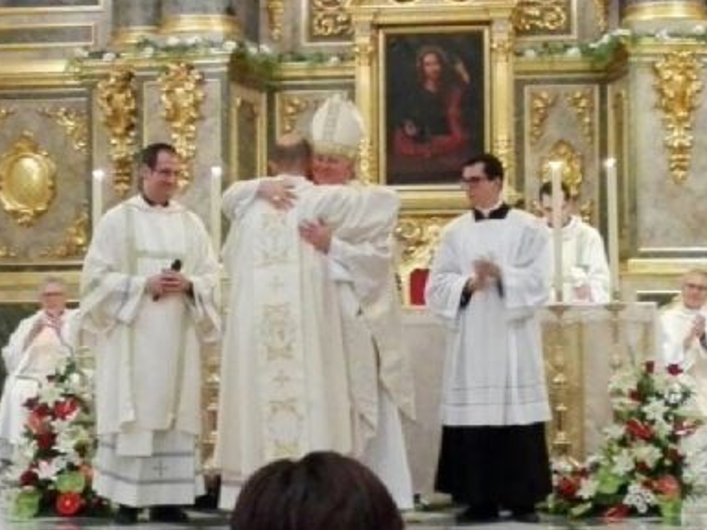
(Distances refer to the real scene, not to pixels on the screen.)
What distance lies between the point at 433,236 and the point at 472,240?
517 cm

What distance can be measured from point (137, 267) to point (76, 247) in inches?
261

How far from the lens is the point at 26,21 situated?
1676 cm

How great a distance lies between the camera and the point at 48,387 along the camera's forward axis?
10.7m

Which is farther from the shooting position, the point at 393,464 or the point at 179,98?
the point at 179,98

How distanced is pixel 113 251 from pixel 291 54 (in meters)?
6.60

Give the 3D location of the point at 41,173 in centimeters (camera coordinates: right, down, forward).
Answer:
(-257, -75, 1670)

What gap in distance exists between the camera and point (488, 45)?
616 inches

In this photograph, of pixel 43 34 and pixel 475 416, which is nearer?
pixel 475 416

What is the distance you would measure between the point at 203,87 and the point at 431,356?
16.4 ft

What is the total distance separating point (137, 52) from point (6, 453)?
3231 mm

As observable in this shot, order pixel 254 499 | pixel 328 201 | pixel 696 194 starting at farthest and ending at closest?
pixel 696 194
pixel 328 201
pixel 254 499

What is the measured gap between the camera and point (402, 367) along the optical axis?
32.6 feet

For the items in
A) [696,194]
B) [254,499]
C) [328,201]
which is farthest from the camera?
[696,194]

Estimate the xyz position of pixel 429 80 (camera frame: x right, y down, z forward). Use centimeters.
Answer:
(59, -143, 1566)

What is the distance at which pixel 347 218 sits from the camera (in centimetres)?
974

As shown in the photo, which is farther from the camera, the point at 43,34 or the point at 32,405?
the point at 43,34

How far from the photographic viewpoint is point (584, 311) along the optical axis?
36.3 feet

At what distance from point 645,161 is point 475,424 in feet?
18.3

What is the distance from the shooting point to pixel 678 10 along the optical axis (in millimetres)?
15255

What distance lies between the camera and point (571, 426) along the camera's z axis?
10982mm

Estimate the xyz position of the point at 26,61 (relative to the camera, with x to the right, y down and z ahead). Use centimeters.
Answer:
(-270, -168, 1679)

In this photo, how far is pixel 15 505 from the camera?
34.7 ft
